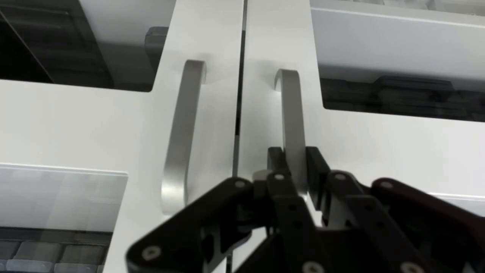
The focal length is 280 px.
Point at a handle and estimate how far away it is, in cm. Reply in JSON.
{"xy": [174, 178], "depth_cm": 15.2}
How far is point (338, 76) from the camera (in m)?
0.465
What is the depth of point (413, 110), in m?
0.434
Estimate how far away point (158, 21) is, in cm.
39.1
